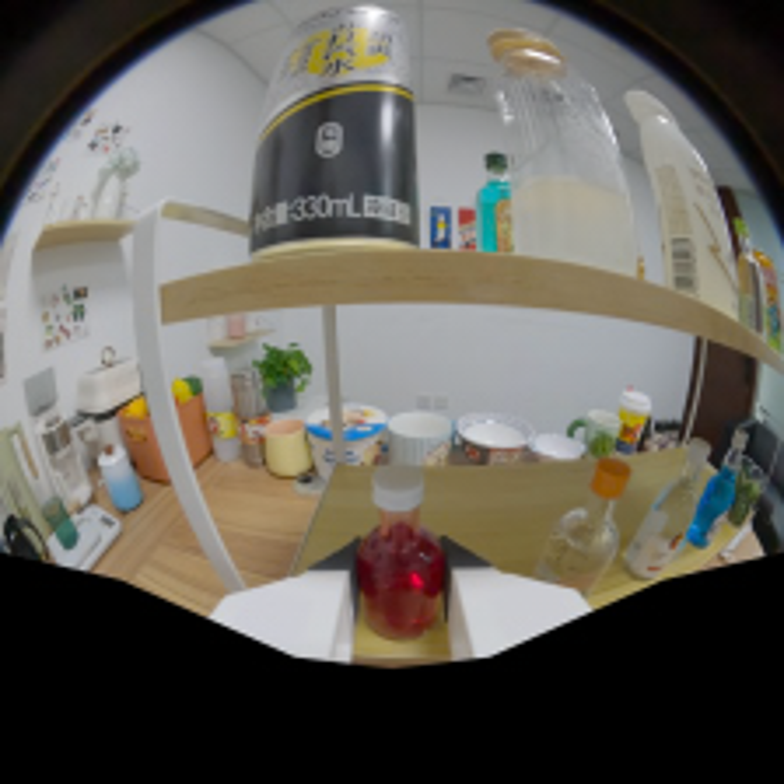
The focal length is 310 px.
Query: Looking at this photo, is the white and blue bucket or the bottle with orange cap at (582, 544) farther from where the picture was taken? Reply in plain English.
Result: It would be the white and blue bucket.
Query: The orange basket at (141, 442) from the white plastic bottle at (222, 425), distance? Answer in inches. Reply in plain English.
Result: It comes to 7.2 inches.
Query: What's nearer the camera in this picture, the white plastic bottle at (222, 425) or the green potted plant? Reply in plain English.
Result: It's the white plastic bottle.
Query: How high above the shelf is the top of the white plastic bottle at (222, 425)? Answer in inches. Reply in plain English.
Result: It reaches 1.5 inches.
